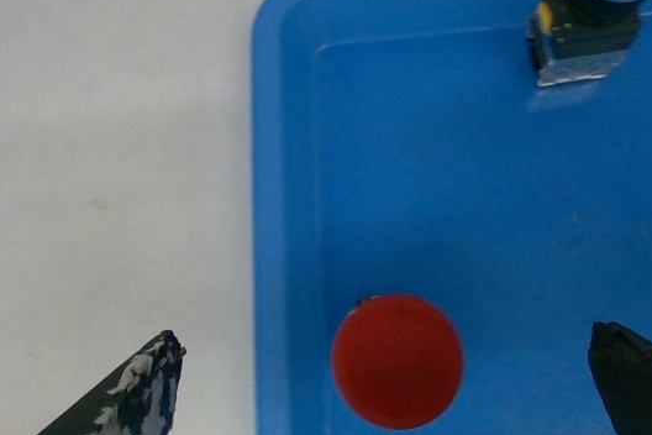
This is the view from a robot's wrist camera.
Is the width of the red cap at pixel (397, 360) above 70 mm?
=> no
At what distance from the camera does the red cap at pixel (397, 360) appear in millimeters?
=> ~143 mm
